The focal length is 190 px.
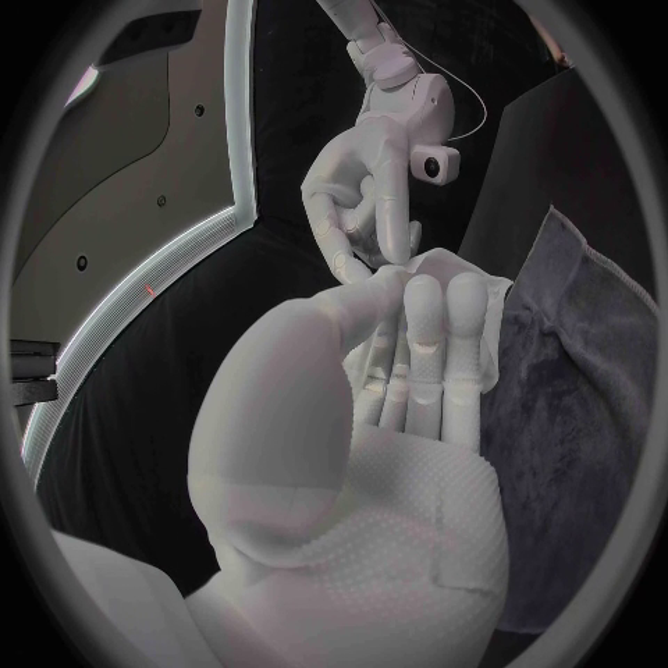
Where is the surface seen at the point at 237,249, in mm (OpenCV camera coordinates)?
(-760, -522, 1277)

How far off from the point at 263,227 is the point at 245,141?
2.054 feet

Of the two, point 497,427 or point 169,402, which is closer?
point 497,427

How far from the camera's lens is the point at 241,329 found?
0.90 meters

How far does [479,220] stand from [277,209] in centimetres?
144.2

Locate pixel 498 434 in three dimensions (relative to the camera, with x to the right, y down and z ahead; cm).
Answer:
(18.1, 8.9, 15.3)

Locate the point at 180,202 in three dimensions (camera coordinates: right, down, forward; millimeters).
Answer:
(-1090, -740, 925)

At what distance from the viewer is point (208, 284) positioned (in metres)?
1.06

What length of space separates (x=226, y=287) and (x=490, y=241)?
1.27m

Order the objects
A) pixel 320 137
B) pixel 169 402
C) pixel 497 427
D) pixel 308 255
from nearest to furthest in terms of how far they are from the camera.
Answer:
pixel 497 427, pixel 169 402, pixel 320 137, pixel 308 255

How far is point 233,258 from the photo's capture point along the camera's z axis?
1222mm

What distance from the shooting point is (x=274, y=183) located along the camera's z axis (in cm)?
126.3

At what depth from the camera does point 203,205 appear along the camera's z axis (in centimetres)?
107.8

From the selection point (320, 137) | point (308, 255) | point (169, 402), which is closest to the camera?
point (169, 402)

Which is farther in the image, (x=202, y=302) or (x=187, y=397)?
(x=202, y=302)

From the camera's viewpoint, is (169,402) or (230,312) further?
(230,312)

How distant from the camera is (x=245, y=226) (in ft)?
4.76

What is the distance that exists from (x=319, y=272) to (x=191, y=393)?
877 millimetres

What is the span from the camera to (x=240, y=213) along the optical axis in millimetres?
1358

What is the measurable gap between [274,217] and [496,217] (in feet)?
5.15

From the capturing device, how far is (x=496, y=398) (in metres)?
0.18

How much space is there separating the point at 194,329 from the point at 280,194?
101.2cm

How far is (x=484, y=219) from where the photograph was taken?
0.34m
